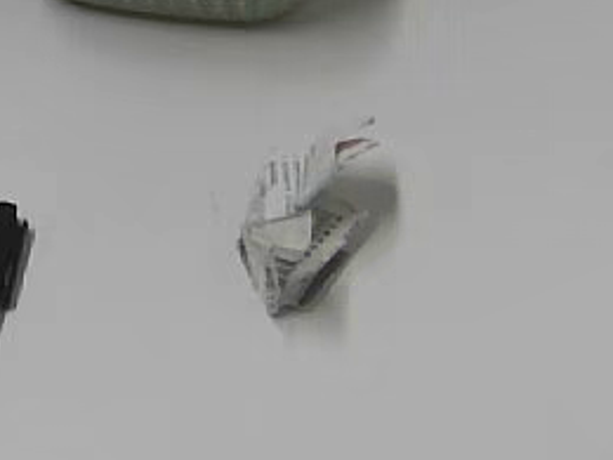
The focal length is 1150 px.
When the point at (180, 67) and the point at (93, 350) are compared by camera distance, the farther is the point at (180, 67).
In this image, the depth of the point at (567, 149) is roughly 47cm.
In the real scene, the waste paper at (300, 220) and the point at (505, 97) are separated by 12cm, point to point.
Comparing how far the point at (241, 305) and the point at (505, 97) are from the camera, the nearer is the point at (241, 305).
